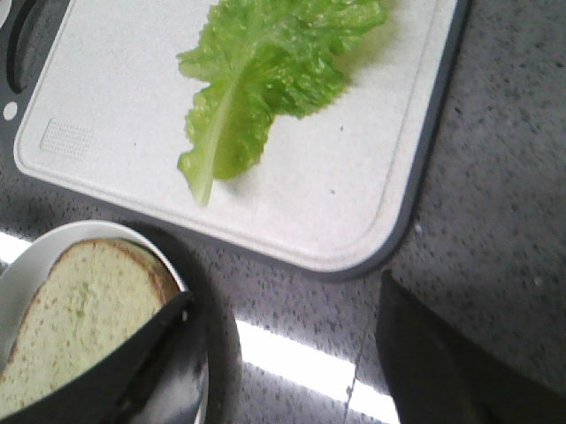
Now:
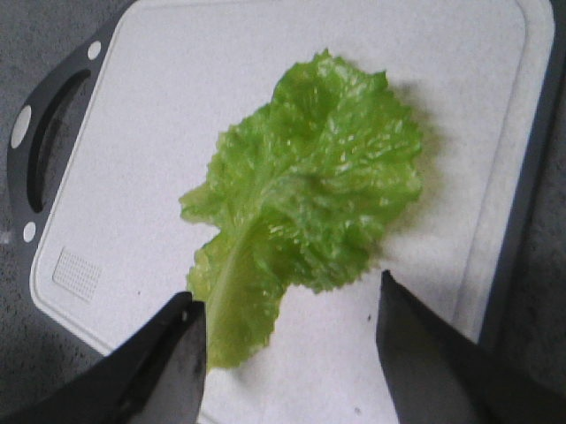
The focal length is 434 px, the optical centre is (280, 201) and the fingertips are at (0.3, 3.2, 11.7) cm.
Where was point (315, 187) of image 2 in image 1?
[304, 26]
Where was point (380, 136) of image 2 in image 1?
out of view
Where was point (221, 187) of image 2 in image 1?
[214, 46]
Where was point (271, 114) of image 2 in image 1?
out of view
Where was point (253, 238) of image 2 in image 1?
[247, 78]
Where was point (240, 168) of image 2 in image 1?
[231, 31]
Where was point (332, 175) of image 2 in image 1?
[317, 19]
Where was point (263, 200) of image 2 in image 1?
[256, 43]
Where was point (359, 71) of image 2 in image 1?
out of view
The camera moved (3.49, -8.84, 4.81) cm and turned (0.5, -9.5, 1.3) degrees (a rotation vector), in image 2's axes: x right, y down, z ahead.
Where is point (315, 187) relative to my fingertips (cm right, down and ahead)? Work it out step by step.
In image 1: (304, 26)
Lens distortion: small
With the camera's turn undone = (304, 26) rotated by (-0.5, 9.5, -1.3) degrees = (373, 25)
Parallax in y = 25 − 187 = -162 px
Pixels from centre = 25 − 201 = -176 px
Depth = (focal length × move down − pixels from centre × move ahead) / parallax = (434 × (-8.84) − (-176) × 4.81) / (-162) = (-3836.56 − (-846.56)) / (-162) = -2990 / (-162) = 18.5 cm
Right of the camera = (x − centre x) × depth / focal length = (315 − 280) × 18.5 / 434 = 1.5 cm
Down from the camera = (y − centre y) × depth / focal length = (187 − 201) × 18.5 / 434 = -0.6 cm
Offset = (right, down, depth) − fingertips = (1.5, -0.6, 18.5) − (0.3, 3.2, 11.7) = (1.2, -3.8, 6.8) cm
If I closed now, would that point be between the fingertips? no
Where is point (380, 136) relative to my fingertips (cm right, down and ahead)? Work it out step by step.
In image 1: out of view, so can't triangulate
Depth by eye ≈ 17.5 cm
Right of the camera = (x − centre x) × depth / focal length = (380 − 280) × 17.5 / 434 = 4.0 cm
Down from the camera = (y − centre y) × depth / focal length = (136 − 201) × 17.5 / 434 = -2.6 cm
Offset = (right, down, depth) − fingertips = (4.0, -2.6, 17.5) − (0.3, 3.2, 11.7) = (3.7, -5.8, 5.8) cm
If I closed now, would that point be between the fingertips? no
